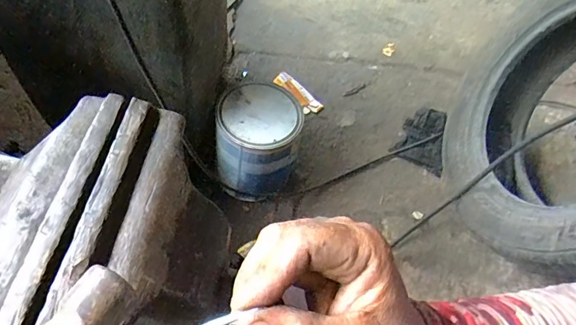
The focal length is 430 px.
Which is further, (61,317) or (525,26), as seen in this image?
(525,26)

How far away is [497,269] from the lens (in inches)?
35.44

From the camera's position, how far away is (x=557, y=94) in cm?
119.3

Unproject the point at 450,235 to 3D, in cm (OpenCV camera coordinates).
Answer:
(33.2, 14.8, 93.3)

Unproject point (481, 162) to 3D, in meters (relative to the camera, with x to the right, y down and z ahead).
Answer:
(0.380, -0.003, 0.890)

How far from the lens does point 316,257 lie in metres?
0.220

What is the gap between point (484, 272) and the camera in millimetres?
900

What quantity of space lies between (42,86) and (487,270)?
89.5 centimetres

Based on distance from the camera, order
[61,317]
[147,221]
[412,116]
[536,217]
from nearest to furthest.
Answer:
[61,317] < [147,221] < [536,217] < [412,116]

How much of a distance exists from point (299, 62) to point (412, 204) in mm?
475

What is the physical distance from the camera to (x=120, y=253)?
0.293 m

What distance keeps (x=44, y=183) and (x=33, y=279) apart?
0.251 feet

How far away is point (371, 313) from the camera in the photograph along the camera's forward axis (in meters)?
0.227

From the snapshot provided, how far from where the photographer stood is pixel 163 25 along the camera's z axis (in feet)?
1.954

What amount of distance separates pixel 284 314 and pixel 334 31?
1150mm

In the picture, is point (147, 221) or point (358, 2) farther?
point (358, 2)

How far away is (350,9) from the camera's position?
51.84 inches

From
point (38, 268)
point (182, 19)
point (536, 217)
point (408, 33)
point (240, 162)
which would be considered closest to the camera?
point (38, 268)

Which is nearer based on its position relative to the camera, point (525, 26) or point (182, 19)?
point (182, 19)

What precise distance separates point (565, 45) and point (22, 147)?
1224 mm

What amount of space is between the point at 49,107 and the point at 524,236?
2.698 feet

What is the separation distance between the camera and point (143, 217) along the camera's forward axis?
309 mm

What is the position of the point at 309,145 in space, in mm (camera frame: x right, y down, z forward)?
(48, -42, 1018)
